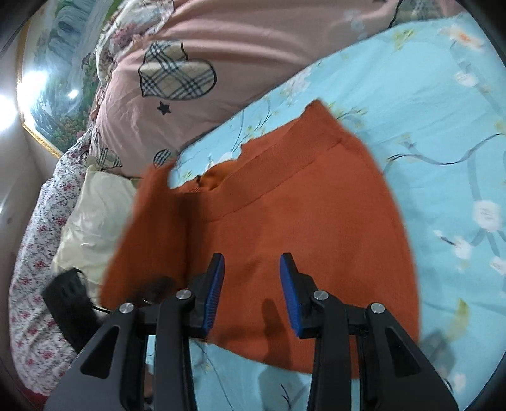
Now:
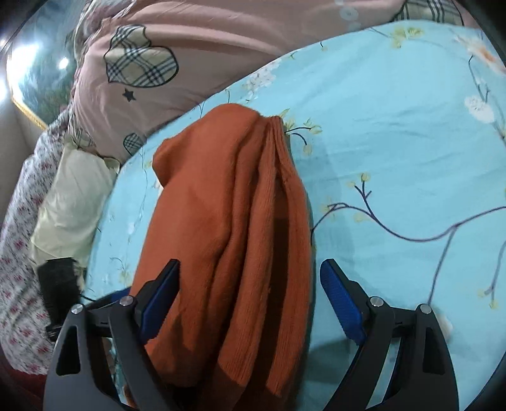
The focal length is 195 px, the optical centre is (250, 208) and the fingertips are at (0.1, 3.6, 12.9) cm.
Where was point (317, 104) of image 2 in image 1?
[356, 96]
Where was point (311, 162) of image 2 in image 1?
[365, 133]
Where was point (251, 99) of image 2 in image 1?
[291, 102]
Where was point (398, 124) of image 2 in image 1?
[417, 99]
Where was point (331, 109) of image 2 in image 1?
[367, 97]
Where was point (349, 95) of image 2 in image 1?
[376, 87]
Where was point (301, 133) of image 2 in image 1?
[350, 117]
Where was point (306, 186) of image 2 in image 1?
[367, 150]
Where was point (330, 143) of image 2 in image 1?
[374, 119]
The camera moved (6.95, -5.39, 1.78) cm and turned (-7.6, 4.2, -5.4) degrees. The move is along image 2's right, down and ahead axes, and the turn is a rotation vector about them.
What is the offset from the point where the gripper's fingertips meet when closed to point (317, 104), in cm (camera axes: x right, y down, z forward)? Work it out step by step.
Same point in image 1: (356, 96)
Lens distortion: too large to triangulate
Estimated depth ~ 16.9 cm
Right of the camera ~ 6.8 cm
Down from the camera ~ -10.5 cm
Offset = (right, down, depth) - fingertips = (6.8, -10.5, 16.9) - (0.1, 3.6, 12.9) = (6.7, -14.1, 4.0) cm
Between the fingers? no
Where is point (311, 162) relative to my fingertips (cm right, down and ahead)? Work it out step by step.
Same point in image 1: (365, 133)
Lens distortion: too large to triangulate
Estimated depth ~ 15.4 cm
Right of the camera ~ 5.1 cm
Down from the camera ~ -3.8 cm
Offset = (right, down, depth) - fingertips = (5.1, -3.8, 15.4) - (0.1, 3.6, 12.9) = (5.0, -7.4, 2.5) cm
Between the fingers? no
